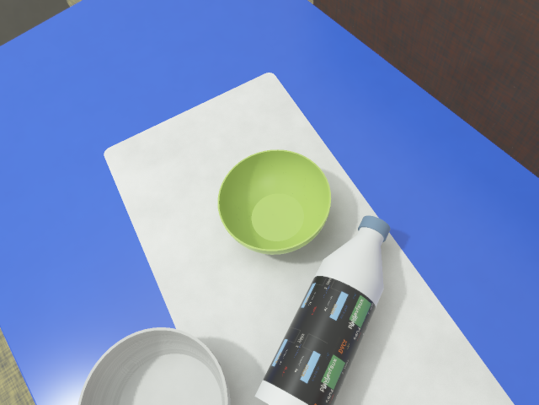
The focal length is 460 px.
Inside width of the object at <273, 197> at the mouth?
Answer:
116 mm
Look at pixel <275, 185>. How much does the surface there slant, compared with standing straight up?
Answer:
49 degrees
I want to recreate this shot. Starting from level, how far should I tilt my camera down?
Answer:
62 degrees
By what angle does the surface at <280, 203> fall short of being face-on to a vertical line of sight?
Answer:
0 degrees
